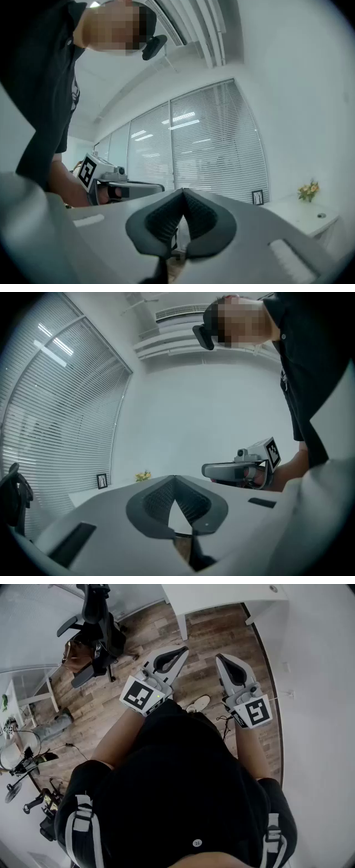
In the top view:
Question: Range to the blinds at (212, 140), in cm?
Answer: 107.7 cm

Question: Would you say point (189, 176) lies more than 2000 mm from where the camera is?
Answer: No

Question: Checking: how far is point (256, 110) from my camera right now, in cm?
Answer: 85.3 cm

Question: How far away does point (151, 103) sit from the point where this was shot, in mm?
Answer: 1788 mm

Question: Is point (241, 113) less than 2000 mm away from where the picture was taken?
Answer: Yes

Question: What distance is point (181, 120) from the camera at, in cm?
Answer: 136.6 cm

